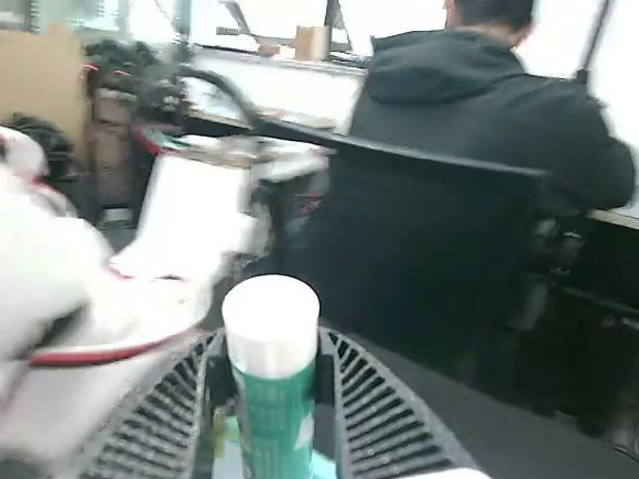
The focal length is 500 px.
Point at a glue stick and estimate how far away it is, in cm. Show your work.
Position in the image: (271, 409)
Edge pixels: (237, 401), (314, 401)
Apparent span = 314 − 237 = 77 px
Actual span ≈ 2.0 cm
Distance from the camera = focal length × actual span / apparent span = 500 × 2.0 / 77 = 13.0 cm
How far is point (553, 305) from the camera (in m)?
1.462
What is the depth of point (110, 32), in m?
2.888
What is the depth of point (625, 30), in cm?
163.4
